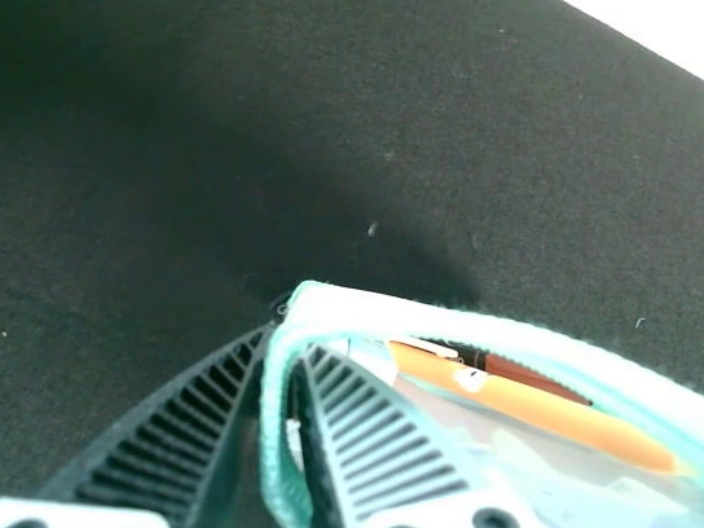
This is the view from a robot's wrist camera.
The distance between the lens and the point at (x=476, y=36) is 0.274 m.
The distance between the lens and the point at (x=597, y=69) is 0.289 m.
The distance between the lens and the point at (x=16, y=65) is 0.229 m.
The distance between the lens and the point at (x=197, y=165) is 0.246 m.
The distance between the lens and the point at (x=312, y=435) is 0.105 m.
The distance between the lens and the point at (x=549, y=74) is 0.283 m.
